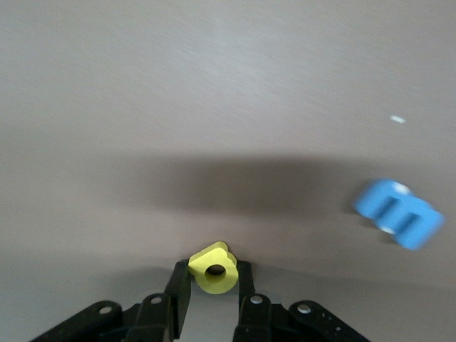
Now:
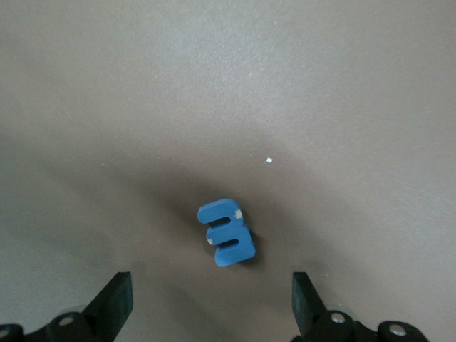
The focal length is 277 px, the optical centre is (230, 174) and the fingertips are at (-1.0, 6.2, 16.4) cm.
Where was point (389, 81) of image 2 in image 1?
out of view
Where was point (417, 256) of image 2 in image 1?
out of view
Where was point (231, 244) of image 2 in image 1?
[413, 222]
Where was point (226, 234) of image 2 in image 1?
[404, 216]
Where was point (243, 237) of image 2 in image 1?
[425, 210]
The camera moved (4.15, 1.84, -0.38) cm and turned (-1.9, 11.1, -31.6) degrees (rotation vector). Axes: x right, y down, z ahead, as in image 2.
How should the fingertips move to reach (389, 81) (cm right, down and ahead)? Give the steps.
Match in image 1: out of view, so can't triangulate
Depth ≈ 14.9 cm
Right of the camera = (x − centre x) × depth ÷ focal length = (389 − 230) × 14.9 ÷ 277 = 8.6 cm
Down from the camera = (y − centre y) × depth ÷ focal length = (81 − 174) × 14.9 ÷ 277 = -5.0 cm
From the fingertips = (right, down, depth) − fingertips = (8.6, -5.0, 14.9) − (-1.0, 6.2, 16.4) = (9.6, -11.2, -1.5) cm
Would closing now pinch that exact spot? no
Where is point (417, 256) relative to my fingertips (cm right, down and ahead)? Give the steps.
Match in image 1: out of view, so can't triangulate
Depth ≈ 16.7 cm
Right of the camera ≈ 11.5 cm
Down from the camera ≈ 5.1 cm
From the fingertips = (right, down, depth) − fingertips = (11.5, 5.1, 16.7) − (-1.0, 6.2, 16.4) = (12.5, -1.1, 0.3) cm
Would closing now pinch that exact spot? no
